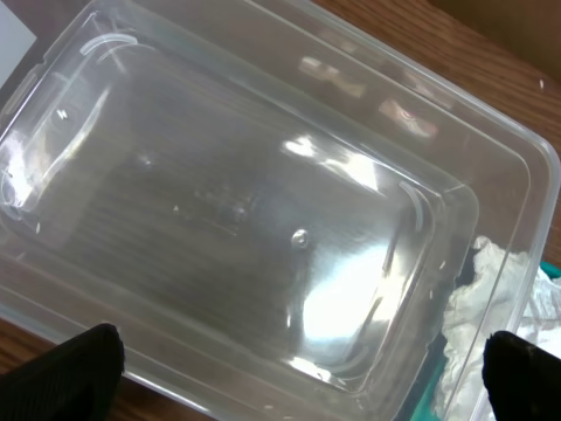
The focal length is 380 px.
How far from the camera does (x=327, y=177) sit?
0.915 feet

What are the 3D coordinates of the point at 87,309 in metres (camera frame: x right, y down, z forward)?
(-0.125, 0.064, 0.254)

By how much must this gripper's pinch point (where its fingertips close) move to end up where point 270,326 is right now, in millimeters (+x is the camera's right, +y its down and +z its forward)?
(-12, 46, 166)

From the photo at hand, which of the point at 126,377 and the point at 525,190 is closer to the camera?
the point at 525,190

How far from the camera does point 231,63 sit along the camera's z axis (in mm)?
283

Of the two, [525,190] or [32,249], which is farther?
[32,249]

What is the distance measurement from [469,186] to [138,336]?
0.255 m

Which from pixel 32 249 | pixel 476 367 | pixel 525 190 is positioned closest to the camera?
pixel 525 190

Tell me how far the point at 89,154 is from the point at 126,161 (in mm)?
25

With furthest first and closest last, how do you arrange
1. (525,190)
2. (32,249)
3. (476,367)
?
(32,249), (476,367), (525,190)

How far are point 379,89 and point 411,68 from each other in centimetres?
3.1

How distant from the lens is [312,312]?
0.265 metres

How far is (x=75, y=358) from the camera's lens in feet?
0.259

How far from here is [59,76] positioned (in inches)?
10.73

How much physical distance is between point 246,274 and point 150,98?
0.142 metres

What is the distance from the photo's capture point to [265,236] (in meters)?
0.269

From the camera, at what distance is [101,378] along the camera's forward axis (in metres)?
0.088

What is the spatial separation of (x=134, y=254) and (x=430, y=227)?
21.2 cm

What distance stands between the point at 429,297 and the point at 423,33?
215mm

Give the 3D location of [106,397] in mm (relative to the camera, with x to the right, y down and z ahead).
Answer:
(-41, 44, 92)

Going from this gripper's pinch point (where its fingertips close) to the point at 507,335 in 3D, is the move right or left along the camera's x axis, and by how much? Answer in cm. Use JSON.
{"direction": "right", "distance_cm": 4.8}

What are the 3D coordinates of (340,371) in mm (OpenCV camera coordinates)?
(42, 112, 261)

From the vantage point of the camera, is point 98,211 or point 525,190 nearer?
point 525,190

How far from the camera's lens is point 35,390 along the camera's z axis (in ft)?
0.224

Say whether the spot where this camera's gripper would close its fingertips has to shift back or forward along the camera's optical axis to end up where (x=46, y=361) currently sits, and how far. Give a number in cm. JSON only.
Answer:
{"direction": "back", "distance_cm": 2.1}

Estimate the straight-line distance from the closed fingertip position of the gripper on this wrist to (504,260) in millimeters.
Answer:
146

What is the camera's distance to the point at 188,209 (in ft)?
0.879
